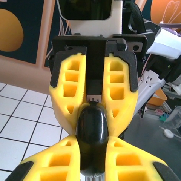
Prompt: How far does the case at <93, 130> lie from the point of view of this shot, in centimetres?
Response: 8.3 cm

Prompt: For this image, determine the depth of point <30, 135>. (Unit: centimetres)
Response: 51.9 cm

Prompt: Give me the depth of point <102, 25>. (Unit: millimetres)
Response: 141 mm

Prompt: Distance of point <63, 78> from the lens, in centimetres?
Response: 11.4 cm

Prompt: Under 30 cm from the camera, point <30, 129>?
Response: nope

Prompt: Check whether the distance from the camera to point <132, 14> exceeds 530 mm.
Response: nope

